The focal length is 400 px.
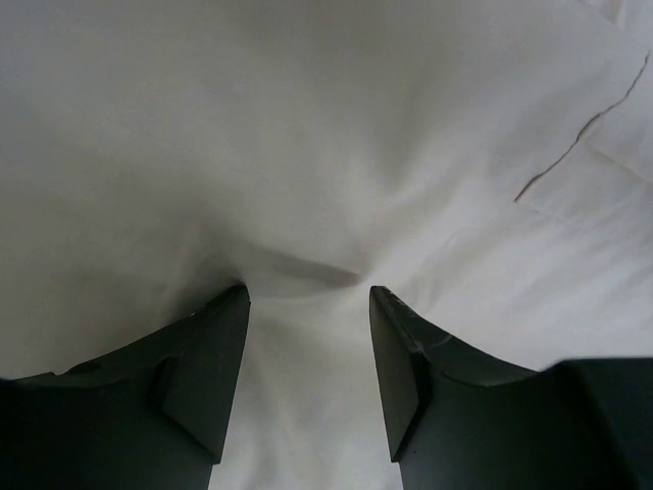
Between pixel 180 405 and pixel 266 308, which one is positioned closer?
pixel 180 405

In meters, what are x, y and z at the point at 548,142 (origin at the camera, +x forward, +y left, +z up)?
(0.163, -0.090, 0.045)

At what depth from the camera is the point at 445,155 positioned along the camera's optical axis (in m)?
0.15

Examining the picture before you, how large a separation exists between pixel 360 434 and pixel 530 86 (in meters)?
0.18

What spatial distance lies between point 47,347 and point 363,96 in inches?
5.48

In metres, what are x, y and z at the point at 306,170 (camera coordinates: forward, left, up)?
(0.141, 0.008, 0.028)

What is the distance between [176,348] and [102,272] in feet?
0.21

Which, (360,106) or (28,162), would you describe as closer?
(28,162)

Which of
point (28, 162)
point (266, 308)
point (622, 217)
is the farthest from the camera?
point (622, 217)

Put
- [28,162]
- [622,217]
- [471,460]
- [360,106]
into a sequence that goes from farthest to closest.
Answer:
[622,217] > [360,106] > [28,162] > [471,460]

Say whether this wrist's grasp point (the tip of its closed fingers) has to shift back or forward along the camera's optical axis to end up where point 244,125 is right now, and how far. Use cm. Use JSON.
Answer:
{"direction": "back", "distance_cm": 2.1}

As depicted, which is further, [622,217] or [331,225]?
[622,217]

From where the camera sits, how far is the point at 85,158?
11.8 cm

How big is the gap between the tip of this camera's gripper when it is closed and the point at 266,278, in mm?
19

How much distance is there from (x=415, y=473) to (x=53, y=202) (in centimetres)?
12.5

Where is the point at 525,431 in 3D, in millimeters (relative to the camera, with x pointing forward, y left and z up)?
(45, -22, -21)

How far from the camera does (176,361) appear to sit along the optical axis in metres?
0.08

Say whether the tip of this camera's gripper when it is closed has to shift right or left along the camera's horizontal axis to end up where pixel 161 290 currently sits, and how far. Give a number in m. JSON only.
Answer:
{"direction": "left", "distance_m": 0.054}

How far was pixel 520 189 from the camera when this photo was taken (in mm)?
168

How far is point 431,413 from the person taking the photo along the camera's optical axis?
0.234 feet

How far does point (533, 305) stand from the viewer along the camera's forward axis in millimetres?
211

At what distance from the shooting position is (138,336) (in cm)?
14.4

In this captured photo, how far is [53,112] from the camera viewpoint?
0.11 metres

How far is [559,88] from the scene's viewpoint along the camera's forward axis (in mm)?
159

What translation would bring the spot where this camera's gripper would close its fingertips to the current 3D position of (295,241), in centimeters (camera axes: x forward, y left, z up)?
(0.0, 0.7, 2.0)

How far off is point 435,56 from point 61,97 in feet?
0.39
